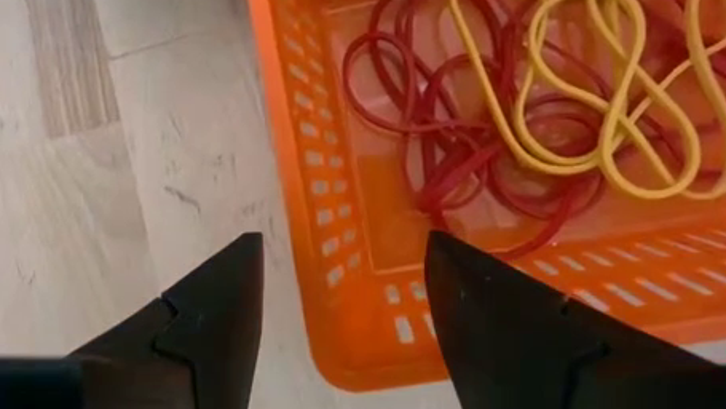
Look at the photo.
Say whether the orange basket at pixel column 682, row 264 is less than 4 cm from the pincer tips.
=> Nope.
